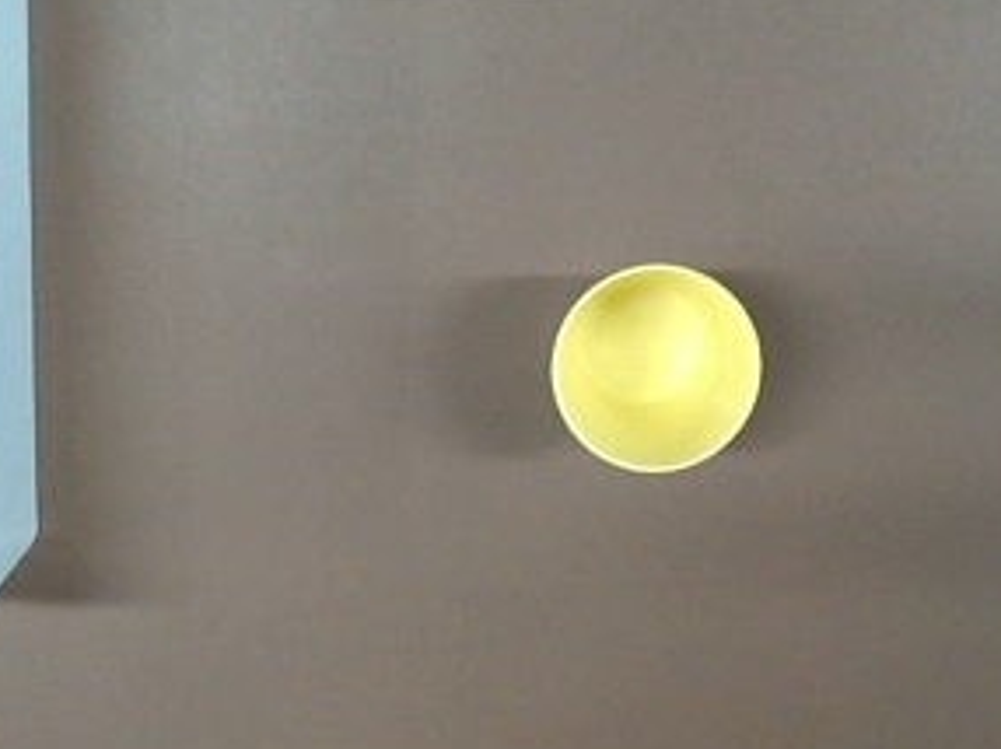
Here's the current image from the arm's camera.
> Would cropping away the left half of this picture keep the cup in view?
yes
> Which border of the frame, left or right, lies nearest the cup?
right
